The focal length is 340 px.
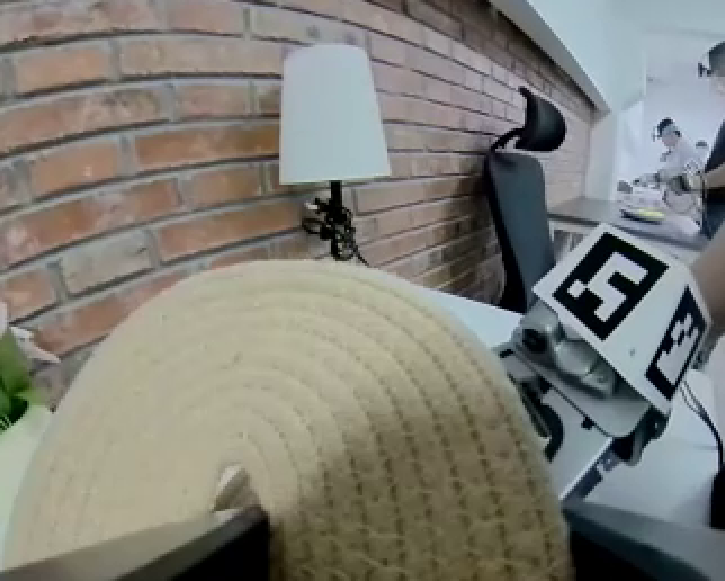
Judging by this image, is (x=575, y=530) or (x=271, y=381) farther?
(x=271, y=381)

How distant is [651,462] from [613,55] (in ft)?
7.824

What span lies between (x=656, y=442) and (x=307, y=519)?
1.248ft

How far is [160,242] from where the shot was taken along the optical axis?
0.422 metres

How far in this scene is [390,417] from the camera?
0.072m

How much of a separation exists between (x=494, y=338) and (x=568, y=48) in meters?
1.305

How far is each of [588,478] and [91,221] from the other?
1.715 feet

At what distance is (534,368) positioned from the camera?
195 millimetres

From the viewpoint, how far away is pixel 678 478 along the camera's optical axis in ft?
0.692

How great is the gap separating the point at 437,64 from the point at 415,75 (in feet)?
0.337

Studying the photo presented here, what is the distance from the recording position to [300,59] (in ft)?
1.340

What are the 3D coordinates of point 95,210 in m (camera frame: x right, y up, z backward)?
(-0.316, 0.103, -0.355)

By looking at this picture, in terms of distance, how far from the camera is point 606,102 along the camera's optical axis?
70.88 inches

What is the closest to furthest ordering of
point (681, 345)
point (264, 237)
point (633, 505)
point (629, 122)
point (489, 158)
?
1. point (681, 345)
2. point (633, 505)
3. point (264, 237)
4. point (489, 158)
5. point (629, 122)

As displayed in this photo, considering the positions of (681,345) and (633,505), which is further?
(633,505)

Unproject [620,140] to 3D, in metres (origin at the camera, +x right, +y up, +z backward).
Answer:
(1.958, 1.242, -2.181)

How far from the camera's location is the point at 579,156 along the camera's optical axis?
1.980m

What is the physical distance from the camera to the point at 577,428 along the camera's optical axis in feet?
0.499

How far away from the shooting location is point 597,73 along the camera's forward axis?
4.693ft

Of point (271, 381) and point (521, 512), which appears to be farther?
point (271, 381)

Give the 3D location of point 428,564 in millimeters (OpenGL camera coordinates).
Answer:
(13, -54, -54)

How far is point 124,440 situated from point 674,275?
0.223 metres

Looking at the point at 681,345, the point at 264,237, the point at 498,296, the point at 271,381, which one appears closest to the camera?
the point at 271,381
